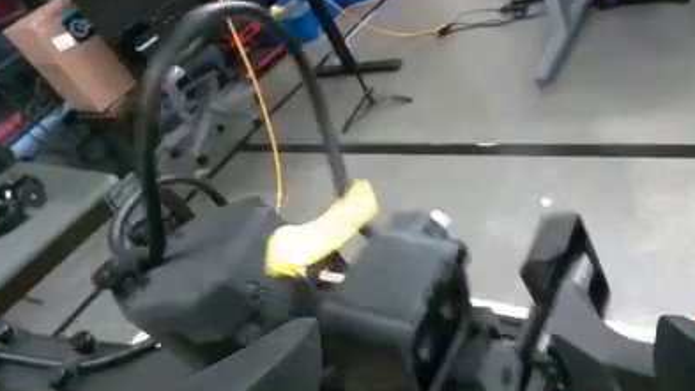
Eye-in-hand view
Input: So how far away from us is pixel (45, 149) in this picture? In m, please. A rough figure will do. Answer in a sentence.
Output: The z-distance from the camera to pixel (45, 149) is 2.7 m.
Input: camera to pixel (59, 38) distance pls
In m, please. A rough figure will do. Answer in a sentence.
Output: In this image, the depth of pixel (59, 38) is roughly 2.4 m.
Input: Give the 3D distance separating pixel (45, 149) and pixel (391, 82). In m, please. A rough figure will do. Answer in a sentence.
Output: Taking depth into account, pixel (45, 149) and pixel (391, 82) are 1.7 m apart.
Input: Find the distance between pixel (519, 174) and pixel (418, 360). In m, please. A rough figure will do. Answer in a sentence.
Output: distance from pixel (519, 174) to pixel (418, 360) is roughly 2.2 m
Input: Pixel (519, 174) vs pixel (391, 82), which is nearer the lens? Answer in a sentence.
Output: Between pixel (519, 174) and pixel (391, 82), the lens is nearest to pixel (519, 174).
Input: Pixel (114, 98) nearer to the lens than pixel (418, 360)? Write 1 for yes and 0 for no.
Output: 0
Input: What distance separates pixel (642, 80) from the camera? In m, please. A rough figure will do. Answer in a sentence.
Output: The estimated depth of pixel (642, 80) from the camera is 2.3 m.
